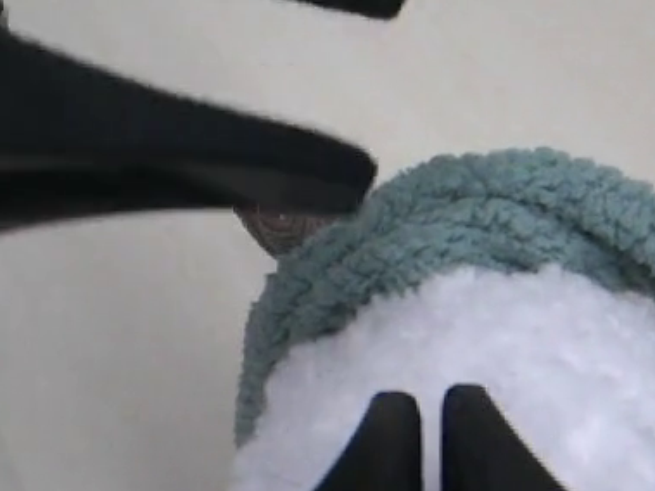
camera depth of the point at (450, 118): 15.3 inches.
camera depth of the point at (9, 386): 14.8 inches.
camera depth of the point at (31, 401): 14.6 inches.
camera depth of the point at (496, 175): 7.0 inches.
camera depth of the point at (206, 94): 16.8 inches.
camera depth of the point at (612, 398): 5.8 inches.
